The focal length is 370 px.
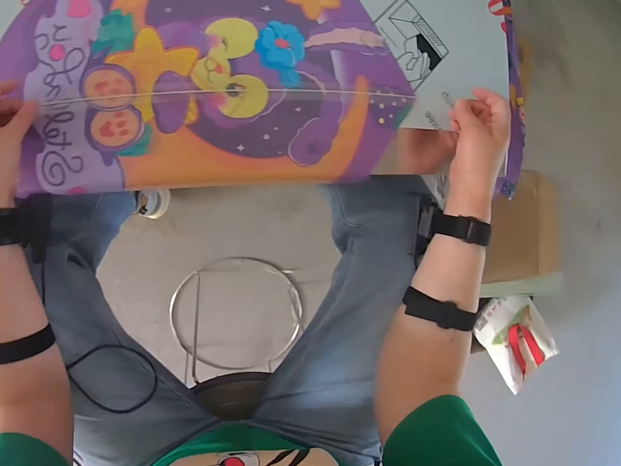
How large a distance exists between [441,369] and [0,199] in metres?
0.463

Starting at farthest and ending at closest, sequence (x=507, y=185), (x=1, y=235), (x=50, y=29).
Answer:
1. (x=507, y=185)
2. (x=50, y=29)
3. (x=1, y=235)

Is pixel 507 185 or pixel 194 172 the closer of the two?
pixel 194 172

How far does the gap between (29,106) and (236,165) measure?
0.779ft

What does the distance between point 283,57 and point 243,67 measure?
1.75 inches

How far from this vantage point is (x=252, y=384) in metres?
0.531

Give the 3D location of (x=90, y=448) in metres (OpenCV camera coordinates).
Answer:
(-0.261, 0.277, 0.343)

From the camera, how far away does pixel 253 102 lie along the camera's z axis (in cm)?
37.4

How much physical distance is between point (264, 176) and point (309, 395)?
0.279 metres

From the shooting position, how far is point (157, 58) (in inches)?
13.10

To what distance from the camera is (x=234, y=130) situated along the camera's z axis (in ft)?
1.239

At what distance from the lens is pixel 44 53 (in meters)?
0.293

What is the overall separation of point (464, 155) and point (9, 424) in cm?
53.1

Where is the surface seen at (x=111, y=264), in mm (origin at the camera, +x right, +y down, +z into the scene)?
(-501, 83, 839)

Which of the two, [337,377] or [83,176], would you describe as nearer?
[83,176]

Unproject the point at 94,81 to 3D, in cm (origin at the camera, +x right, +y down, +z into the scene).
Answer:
(-22.5, -16.6, 32.4)

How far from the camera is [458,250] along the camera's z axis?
1.210ft

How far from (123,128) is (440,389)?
43.5 cm

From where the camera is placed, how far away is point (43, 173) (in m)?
0.333

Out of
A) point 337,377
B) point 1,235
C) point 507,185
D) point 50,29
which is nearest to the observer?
point 1,235

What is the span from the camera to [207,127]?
1.217 ft

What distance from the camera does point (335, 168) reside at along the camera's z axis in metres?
0.418

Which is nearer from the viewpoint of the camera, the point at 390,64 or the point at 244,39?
the point at 244,39
